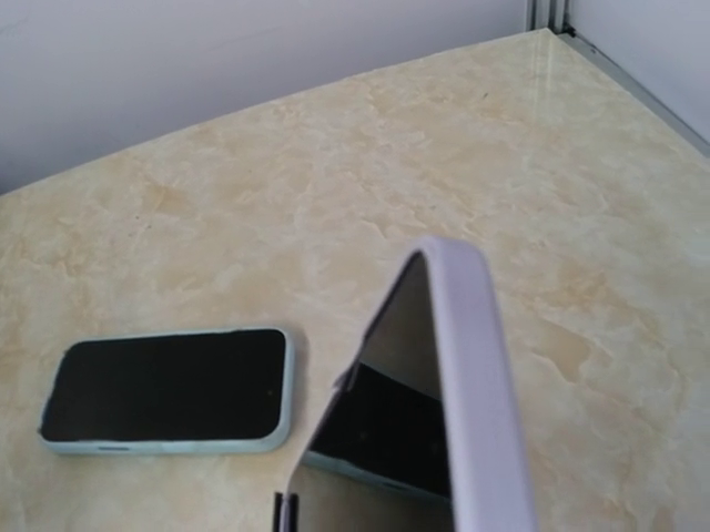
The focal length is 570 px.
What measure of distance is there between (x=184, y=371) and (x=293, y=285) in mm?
89

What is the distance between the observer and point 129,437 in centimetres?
28.7

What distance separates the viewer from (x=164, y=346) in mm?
326

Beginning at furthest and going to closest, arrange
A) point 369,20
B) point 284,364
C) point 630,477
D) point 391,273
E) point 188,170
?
point 369,20 → point 188,170 → point 391,273 → point 284,364 → point 630,477

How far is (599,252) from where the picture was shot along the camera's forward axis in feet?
1.122

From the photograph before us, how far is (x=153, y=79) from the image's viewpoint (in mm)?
506

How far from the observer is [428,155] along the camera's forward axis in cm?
42.6

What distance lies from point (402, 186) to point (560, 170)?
0.385 feet

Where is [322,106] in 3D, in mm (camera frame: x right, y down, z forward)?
(-24, -141, 491)

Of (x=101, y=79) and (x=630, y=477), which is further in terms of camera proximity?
(x=101, y=79)

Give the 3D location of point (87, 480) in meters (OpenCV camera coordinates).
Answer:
(-0.146, 0.119, 0.287)

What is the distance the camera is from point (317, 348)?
326 mm

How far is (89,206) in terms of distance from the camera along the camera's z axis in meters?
0.448

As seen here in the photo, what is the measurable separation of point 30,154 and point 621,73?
579 millimetres

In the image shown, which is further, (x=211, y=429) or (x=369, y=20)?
(x=369, y=20)

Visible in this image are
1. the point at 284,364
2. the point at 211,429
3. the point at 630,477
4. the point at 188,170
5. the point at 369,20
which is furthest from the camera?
the point at 369,20

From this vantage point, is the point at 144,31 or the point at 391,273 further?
the point at 144,31

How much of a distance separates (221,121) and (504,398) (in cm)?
46.7

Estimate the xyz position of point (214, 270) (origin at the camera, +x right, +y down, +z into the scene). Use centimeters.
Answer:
(-9.1, 0.3, 37.8)

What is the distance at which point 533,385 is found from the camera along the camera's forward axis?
0.290 m

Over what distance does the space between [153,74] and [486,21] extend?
1.134 ft

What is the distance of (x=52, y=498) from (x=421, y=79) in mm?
438

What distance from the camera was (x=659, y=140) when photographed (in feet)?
1.327
